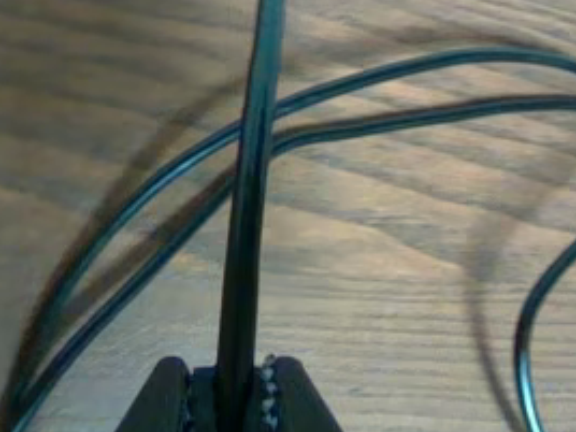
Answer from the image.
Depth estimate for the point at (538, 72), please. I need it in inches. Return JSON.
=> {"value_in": 9.6}
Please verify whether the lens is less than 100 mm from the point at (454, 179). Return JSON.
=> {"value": false}
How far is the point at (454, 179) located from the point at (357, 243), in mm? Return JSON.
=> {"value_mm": 41}
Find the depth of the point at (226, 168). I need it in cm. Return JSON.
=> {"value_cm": 19.8}
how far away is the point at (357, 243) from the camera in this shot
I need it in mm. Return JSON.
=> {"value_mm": 213}
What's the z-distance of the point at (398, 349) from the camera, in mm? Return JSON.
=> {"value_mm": 216}
